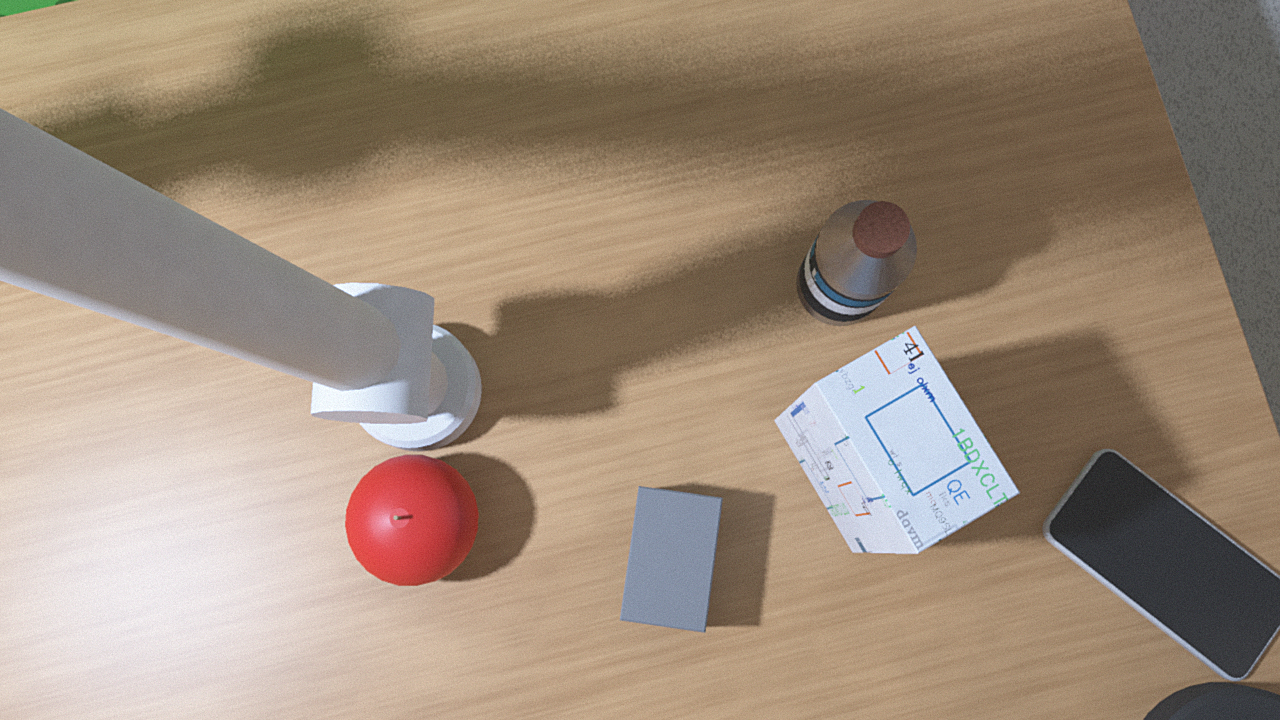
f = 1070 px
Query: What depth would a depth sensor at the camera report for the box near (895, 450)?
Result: Somewhere near 55.0 cm.
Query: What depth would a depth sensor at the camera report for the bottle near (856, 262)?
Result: Somewhere near 62.4 cm.
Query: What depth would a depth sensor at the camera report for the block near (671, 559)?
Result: Somewhere near 65.5 cm.
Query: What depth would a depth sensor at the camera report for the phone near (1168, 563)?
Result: Somewhere near 69.6 cm.
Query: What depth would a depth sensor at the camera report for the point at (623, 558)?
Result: Somewhere near 70.3 cm.
